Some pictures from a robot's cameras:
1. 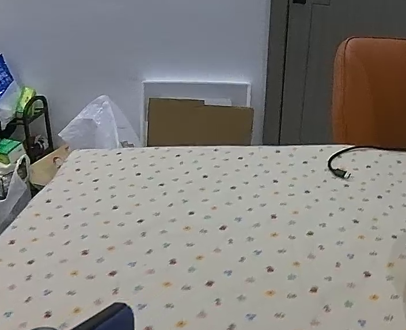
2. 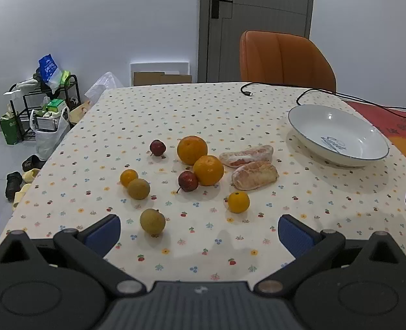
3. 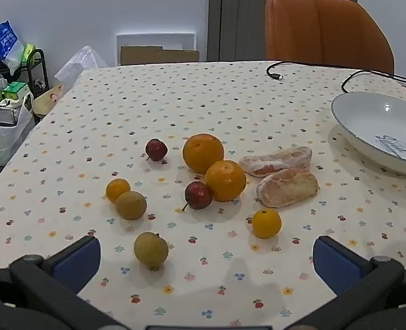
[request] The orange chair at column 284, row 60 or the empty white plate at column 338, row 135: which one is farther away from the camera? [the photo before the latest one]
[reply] orange chair
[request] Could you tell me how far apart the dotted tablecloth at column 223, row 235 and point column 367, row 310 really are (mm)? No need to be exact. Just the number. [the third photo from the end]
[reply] 163
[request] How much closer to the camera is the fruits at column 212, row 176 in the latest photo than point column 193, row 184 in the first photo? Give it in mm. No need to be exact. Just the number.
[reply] 227
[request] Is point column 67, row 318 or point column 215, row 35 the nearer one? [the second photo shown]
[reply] point column 67, row 318
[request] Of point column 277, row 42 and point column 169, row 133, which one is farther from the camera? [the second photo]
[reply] point column 277, row 42
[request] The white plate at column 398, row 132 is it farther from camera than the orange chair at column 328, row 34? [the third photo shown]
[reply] Nope.
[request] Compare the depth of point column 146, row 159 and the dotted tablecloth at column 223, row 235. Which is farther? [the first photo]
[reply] point column 146, row 159
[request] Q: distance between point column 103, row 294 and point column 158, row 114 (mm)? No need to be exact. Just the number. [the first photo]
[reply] 1497
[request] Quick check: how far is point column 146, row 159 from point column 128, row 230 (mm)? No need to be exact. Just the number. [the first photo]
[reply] 177
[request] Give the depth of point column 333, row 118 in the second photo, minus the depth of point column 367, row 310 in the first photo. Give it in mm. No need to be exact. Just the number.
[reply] 145
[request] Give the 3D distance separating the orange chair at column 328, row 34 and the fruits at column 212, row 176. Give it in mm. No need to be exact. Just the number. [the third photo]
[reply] 731
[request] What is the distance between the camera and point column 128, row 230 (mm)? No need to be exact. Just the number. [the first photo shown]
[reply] 436
